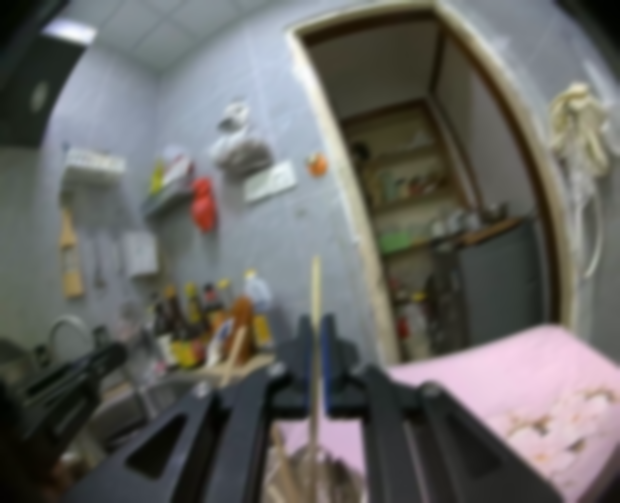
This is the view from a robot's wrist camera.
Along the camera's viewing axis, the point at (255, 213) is 0.739 m out.
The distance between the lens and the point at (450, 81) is 1.046 m.
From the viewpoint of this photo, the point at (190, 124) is 0.816 m away.
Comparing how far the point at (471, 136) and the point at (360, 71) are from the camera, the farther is the point at (360, 71).
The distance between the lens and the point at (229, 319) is 0.653 m.
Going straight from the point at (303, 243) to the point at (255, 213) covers 0.191 m.
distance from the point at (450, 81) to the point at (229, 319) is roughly 1.851 m
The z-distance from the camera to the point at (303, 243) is 0.698 m.
